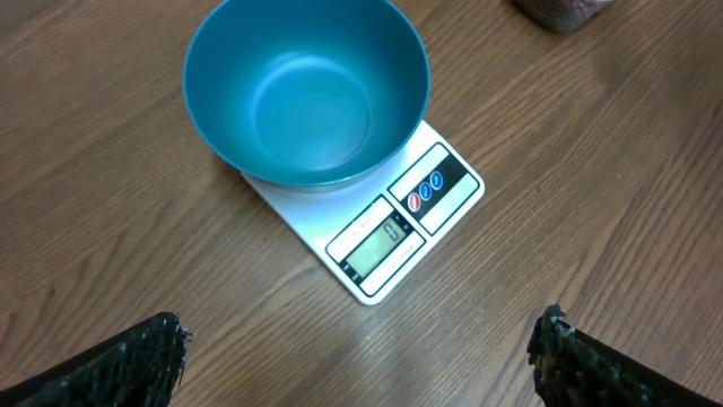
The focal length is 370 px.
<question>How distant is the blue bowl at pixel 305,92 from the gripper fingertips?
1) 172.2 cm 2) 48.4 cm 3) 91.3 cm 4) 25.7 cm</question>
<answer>4</answer>
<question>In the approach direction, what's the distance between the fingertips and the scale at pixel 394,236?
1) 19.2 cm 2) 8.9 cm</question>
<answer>1</answer>
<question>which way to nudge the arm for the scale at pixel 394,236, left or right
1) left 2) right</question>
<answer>2</answer>
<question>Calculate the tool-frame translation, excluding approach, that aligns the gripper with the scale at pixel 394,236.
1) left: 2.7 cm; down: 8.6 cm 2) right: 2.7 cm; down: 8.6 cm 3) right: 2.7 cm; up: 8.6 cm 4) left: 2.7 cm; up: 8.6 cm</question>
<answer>2</answer>
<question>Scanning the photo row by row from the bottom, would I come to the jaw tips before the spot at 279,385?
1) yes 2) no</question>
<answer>2</answer>
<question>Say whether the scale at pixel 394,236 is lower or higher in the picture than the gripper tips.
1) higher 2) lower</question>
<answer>1</answer>
